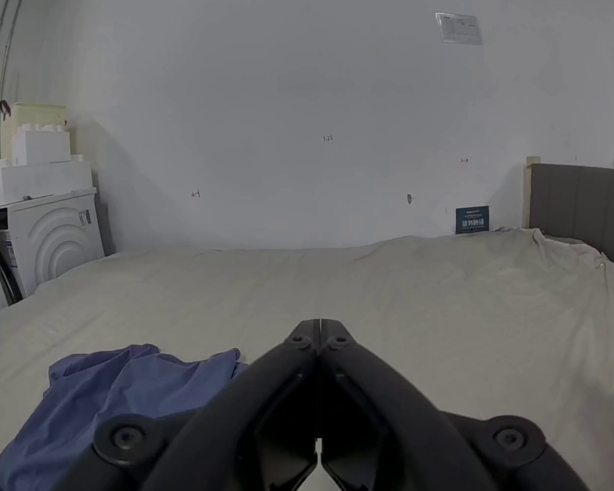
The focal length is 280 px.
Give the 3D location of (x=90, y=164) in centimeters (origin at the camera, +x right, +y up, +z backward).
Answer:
(-118.0, 38.5, -117.4)

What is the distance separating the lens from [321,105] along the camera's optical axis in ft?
3.460

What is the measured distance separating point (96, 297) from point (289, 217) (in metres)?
0.820

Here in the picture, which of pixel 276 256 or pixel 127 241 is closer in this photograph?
pixel 276 256

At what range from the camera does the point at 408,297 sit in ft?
2.186

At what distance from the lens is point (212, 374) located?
42.5cm

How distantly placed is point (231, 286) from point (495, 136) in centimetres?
124.1

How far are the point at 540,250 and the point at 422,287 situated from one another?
0.476 metres

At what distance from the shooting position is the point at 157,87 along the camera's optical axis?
109.3 centimetres

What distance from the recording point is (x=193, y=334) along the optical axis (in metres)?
0.580

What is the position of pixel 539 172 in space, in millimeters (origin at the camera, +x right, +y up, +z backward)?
(968, 263, -864)

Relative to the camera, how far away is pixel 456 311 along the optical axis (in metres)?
0.568

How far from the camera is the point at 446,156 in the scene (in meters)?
1.056

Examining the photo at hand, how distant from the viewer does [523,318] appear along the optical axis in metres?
0.475

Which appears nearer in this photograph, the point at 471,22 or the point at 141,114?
the point at 471,22

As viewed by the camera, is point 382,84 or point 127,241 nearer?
point 382,84

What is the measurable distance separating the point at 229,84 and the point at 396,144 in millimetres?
782

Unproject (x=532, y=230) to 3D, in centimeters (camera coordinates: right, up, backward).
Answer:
(89.9, 2.5, -87.8)

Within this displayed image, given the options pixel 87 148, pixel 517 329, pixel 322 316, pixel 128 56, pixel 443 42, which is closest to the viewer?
pixel 517 329

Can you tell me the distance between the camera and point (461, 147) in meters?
1.036

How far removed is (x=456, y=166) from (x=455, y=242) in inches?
13.76

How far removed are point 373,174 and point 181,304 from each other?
87.2 centimetres

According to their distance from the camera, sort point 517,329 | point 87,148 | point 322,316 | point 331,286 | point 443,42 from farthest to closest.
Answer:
point 87,148
point 443,42
point 331,286
point 322,316
point 517,329
